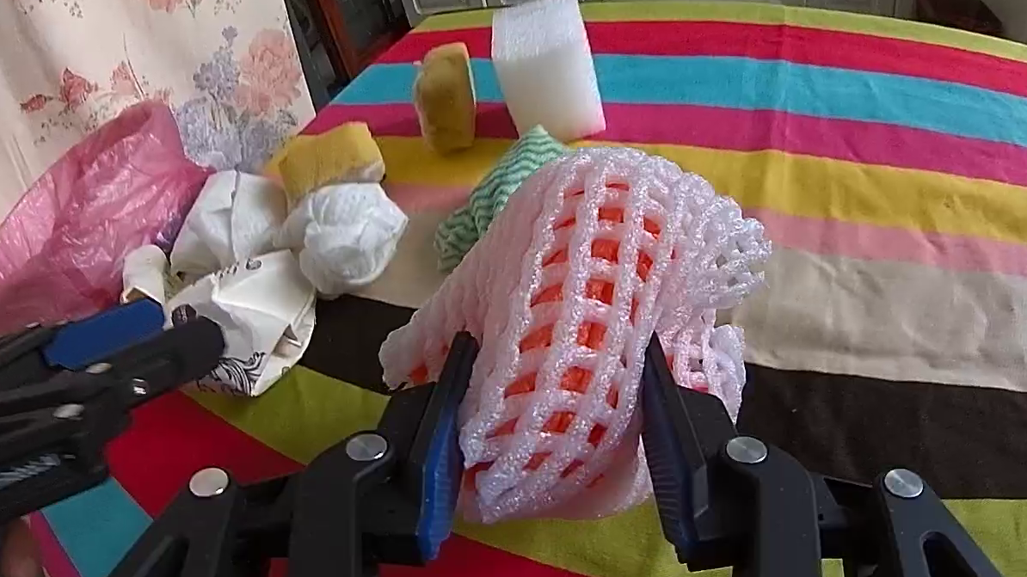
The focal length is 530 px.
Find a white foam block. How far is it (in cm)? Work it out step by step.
Location: (542, 57)
Edge pixels: (499, 83), (591, 61)
Size in pixels = √((591 - 499)² + (83 - 61)²) = 95 px
True size ≈ 5.1 cm
Depth = focal length × true size / size in pixels = 530 × 5.1 / 95 = 28.5 cm
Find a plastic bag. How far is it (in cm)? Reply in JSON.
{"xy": [126, 185], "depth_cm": 26.5}
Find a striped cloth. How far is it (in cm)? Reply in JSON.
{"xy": [996, 302], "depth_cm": 17.0}
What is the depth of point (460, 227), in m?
0.249
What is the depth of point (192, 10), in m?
0.507
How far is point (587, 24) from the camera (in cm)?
43.3
